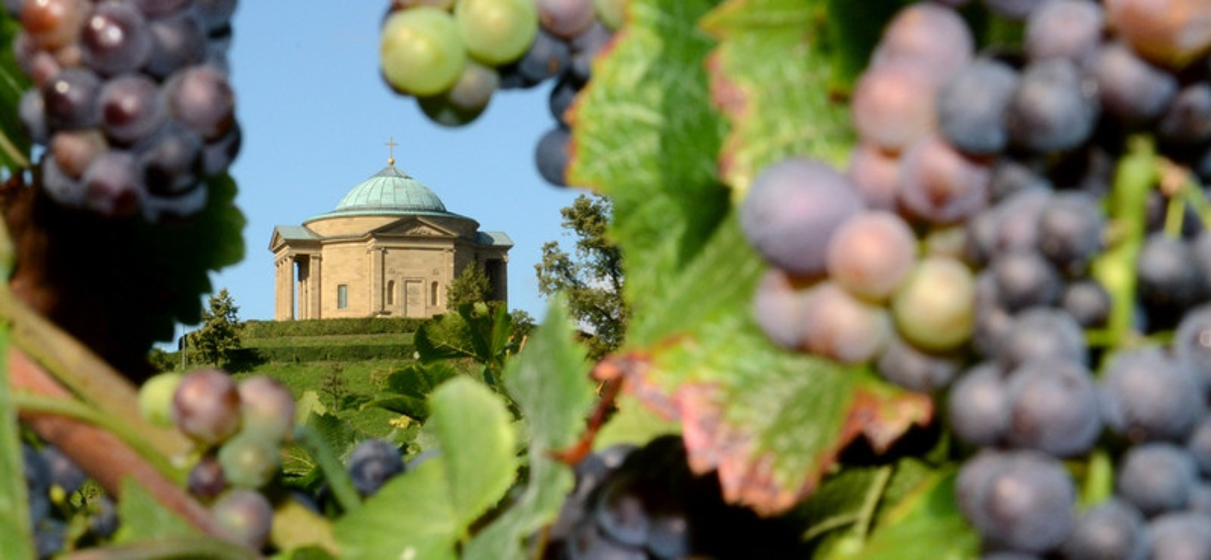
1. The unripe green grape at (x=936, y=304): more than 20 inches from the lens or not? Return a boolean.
False
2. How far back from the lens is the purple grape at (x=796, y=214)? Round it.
Roughly 26 centimetres
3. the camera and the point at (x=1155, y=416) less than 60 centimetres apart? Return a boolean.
True
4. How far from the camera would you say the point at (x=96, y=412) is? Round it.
Roughly 27 centimetres
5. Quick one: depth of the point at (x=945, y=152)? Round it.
Roughly 26 centimetres
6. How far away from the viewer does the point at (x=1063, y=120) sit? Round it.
Roughly 26 centimetres
